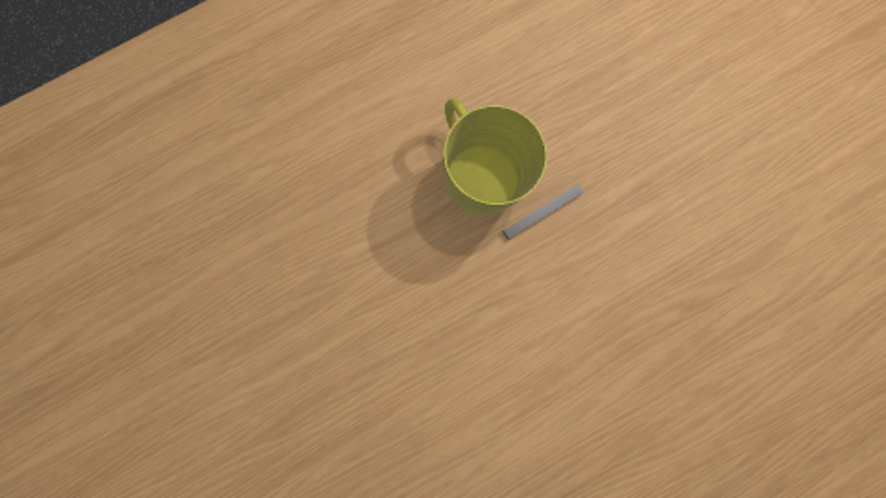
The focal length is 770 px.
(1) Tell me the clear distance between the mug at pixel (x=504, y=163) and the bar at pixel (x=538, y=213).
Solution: 18 mm
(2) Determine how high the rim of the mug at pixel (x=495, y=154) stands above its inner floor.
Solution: 110 mm
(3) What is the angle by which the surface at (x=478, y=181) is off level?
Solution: 0 degrees
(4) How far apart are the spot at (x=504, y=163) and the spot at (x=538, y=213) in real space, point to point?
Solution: 65 mm
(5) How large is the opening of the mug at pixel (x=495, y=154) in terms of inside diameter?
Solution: 94 mm
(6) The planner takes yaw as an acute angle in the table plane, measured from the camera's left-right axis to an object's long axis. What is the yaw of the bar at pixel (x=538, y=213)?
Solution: 33 degrees
